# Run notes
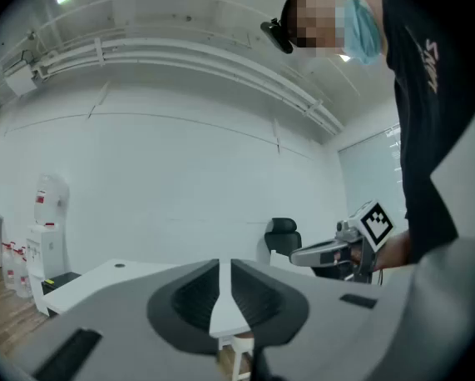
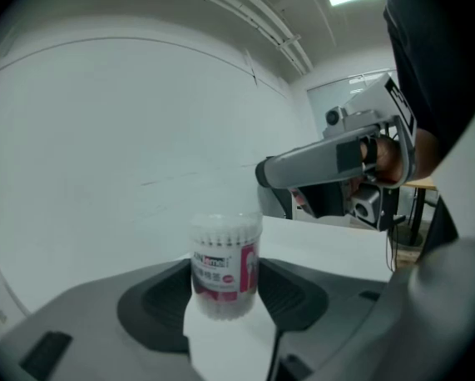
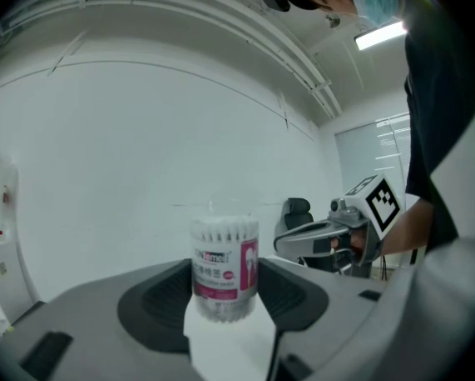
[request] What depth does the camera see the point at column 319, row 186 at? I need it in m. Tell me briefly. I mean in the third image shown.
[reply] Approximately 1.91m.
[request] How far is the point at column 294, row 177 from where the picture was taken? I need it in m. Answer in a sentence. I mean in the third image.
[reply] That's 1.44m.
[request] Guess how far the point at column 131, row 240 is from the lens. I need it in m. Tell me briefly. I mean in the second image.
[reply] 0.46m.
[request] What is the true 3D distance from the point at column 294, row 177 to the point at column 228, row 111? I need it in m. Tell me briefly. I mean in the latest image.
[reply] Roughly 1.02m.
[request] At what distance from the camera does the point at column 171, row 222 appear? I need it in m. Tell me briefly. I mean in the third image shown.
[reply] 0.63m from the camera.
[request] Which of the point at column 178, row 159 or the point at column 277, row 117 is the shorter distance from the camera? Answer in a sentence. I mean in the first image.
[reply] The point at column 178, row 159 is nearer.
